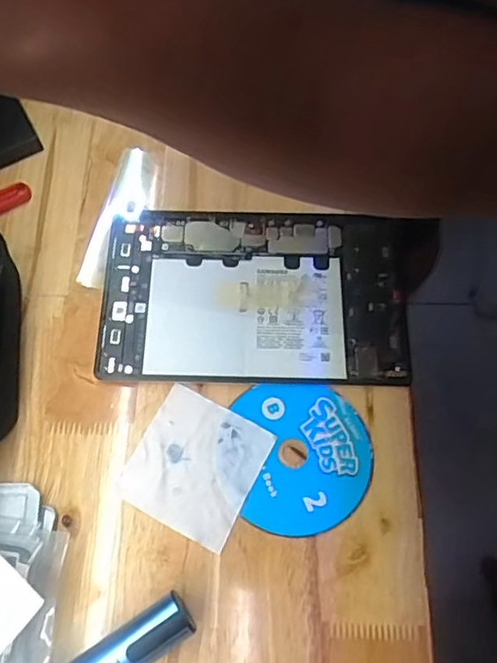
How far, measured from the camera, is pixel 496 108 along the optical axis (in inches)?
9.57

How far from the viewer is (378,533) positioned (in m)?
0.405

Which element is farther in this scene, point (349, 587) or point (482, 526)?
point (482, 526)

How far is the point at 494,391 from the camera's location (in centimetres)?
116.7

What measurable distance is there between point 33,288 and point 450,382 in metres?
0.930

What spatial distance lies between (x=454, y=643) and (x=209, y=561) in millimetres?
833

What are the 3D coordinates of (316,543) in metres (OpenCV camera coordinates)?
(0.048, 0.150, 0.402)

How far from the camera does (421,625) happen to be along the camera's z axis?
38.3 cm

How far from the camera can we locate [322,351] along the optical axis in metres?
0.454

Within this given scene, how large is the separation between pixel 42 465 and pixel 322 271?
0.270m

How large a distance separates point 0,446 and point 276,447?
21.0cm

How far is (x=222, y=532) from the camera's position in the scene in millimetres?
403

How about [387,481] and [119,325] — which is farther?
[119,325]

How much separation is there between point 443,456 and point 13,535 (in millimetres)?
947

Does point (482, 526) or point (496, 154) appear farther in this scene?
point (482, 526)

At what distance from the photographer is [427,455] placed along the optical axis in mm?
1138

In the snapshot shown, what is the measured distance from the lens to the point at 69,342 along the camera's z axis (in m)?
0.462

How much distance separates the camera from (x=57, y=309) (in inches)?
18.53

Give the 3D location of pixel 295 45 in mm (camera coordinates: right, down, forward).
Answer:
(16, -98, 199)

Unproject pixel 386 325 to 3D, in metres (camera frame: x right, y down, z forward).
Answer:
(0.111, -0.004, 0.464)

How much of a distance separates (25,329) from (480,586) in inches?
36.88

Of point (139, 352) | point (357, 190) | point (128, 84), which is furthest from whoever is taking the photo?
point (139, 352)

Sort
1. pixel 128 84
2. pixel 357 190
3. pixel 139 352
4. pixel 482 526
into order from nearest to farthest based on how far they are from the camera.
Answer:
1. pixel 128 84
2. pixel 357 190
3. pixel 139 352
4. pixel 482 526
